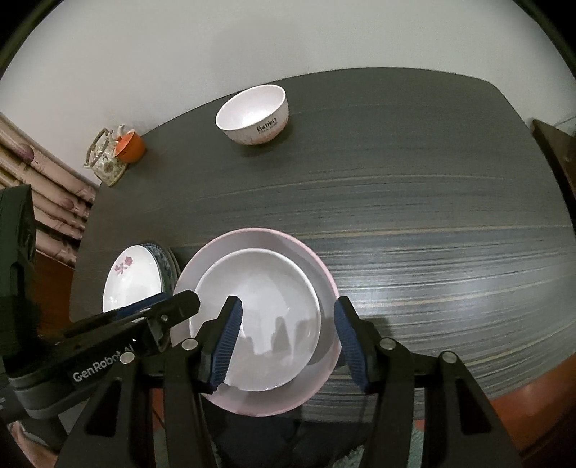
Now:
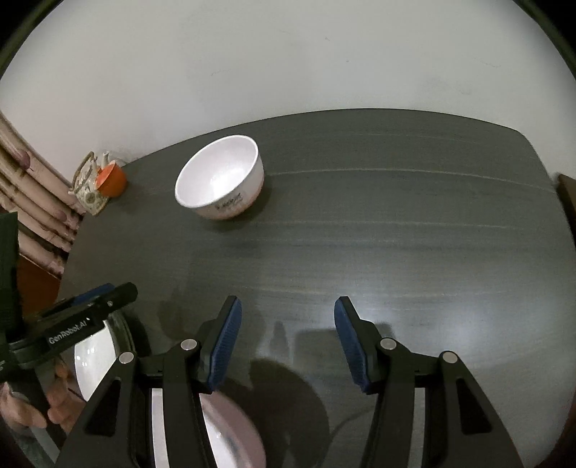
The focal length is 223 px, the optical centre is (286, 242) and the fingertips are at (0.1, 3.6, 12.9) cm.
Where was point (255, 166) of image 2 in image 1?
[284, 101]
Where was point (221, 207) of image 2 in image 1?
[261, 128]
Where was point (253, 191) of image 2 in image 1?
[282, 120]
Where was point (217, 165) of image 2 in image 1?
[251, 104]
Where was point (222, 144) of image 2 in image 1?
[252, 91]
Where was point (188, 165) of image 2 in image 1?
[224, 107]
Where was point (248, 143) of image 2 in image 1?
[275, 88]
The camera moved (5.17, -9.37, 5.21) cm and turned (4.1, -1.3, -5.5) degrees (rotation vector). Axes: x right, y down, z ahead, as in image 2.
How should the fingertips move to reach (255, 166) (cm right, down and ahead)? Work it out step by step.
Same point in image 1: (284, 101)
Lens distortion: too large to triangulate
Estimated depth ~ 20.5 cm
Right of the camera ~ -3.0 cm
Down from the camera ~ -7.4 cm
Offset = (right, down, depth) - fingertips = (-3.0, -7.4, 20.5) - (0.1, 3.6, 12.9) = (-3.1, -11.0, 7.6) cm
If I closed now, would that point be between the fingertips? no
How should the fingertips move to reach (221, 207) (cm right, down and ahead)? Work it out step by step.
Same point in image 1: (261, 128)
Lens distortion: too large to triangulate
Estimated depth ~ 21.3 cm
Right of the camera ~ -6.4 cm
Down from the camera ~ -3.5 cm
Offset = (right, down, depth) - fingertips = (-6.4, -3.5, 21.3) - (0.1, 3.6, 12.9) = (-6.5, -7.1, 8.4) cm
If I closed now, would that point be between the fingertips? no
